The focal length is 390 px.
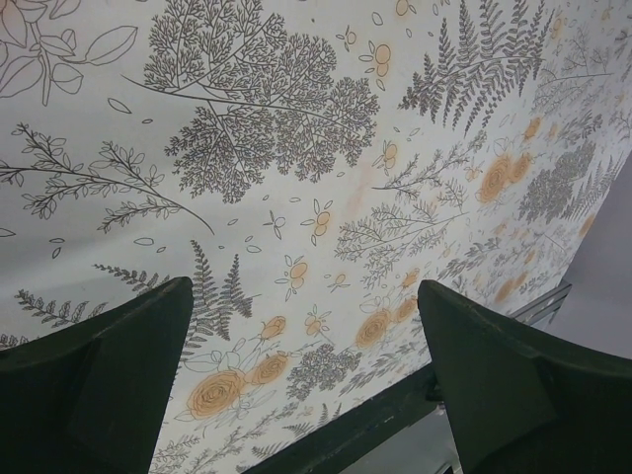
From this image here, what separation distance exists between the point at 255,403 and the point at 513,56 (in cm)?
31.4

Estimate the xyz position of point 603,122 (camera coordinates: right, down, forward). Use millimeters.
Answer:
(338, -134, 437)

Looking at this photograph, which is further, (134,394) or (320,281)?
(320,281)

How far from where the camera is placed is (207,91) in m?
0.159

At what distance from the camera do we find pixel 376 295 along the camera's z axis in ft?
1.039

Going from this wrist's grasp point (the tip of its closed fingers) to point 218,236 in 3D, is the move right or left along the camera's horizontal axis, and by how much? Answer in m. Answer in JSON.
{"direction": "left", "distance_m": 0.044}

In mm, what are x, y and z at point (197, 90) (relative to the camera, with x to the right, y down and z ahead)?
(-45, -61, 156)

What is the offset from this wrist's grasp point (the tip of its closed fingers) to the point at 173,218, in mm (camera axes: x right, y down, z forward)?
(-60, -28, 28)

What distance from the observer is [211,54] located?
0.153 m

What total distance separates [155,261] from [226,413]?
14.3cm

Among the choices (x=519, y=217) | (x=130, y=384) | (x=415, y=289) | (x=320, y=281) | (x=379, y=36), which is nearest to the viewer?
(x=130, y=384)

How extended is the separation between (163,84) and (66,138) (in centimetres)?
4.0

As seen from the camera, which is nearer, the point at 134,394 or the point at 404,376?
the point at 134,394

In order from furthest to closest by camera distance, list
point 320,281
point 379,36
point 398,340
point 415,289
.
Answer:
point 398,340, point 415,289, point 320,281, point 379,36

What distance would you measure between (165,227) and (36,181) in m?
0.053

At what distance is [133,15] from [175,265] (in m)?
0.106

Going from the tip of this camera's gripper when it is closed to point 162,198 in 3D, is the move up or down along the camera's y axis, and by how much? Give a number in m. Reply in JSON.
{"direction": "up", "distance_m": 0.036}

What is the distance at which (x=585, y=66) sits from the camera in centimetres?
34.6

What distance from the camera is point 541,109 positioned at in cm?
33.5

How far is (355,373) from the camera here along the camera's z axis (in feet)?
1.181

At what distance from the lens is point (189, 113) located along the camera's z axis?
0.521ft

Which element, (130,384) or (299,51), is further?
(299,51)

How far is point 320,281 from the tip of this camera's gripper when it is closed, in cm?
11.5

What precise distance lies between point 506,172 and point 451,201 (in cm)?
7.8

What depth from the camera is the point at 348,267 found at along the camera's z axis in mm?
274

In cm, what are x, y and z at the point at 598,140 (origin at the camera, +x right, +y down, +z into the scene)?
(34.5, -11.9, 45.4)

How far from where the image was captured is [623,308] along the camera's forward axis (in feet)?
2.114
